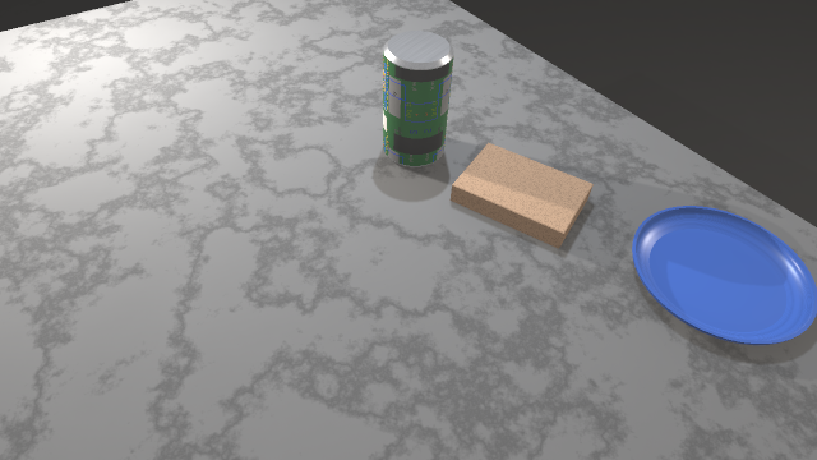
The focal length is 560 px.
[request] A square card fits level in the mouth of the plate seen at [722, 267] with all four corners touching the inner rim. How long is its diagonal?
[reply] 5.8 in
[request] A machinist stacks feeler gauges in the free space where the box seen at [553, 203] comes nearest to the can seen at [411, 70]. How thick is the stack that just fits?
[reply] 1.5 in
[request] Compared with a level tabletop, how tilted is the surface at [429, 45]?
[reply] 0 degrees
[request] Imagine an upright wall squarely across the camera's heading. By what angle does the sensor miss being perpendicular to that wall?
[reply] 43 degrees
